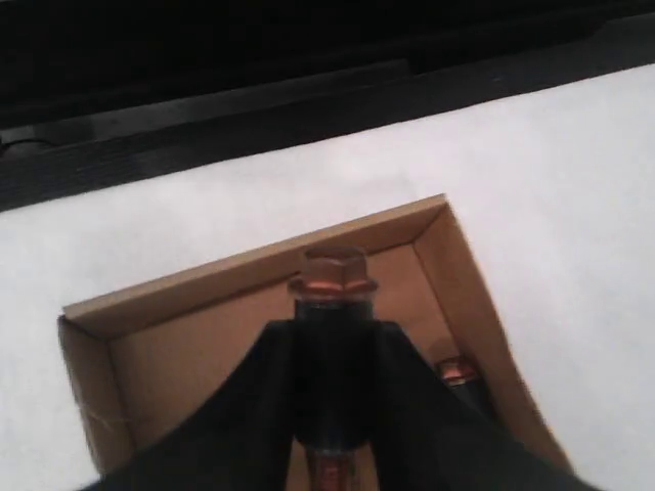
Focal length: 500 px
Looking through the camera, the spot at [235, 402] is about 8.1 cm away.
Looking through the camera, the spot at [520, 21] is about 36.2 cm away.
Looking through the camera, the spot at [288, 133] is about 28.9 cm away.
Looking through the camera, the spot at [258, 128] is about 28.6 cm away.
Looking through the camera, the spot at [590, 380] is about 31.8 cm away.
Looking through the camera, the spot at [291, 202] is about 29.3 cm away.
